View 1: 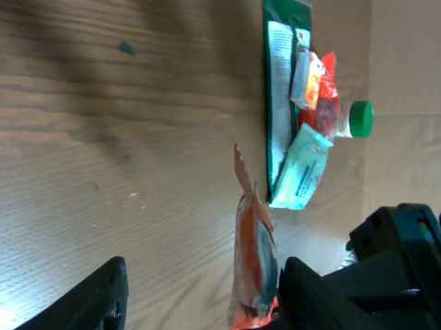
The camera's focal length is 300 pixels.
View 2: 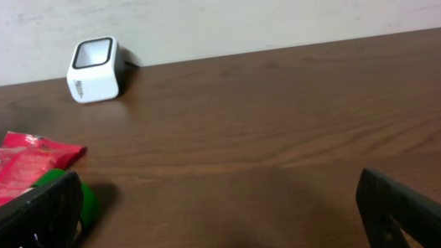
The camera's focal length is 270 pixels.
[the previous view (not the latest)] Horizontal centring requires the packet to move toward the left.
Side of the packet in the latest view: left.
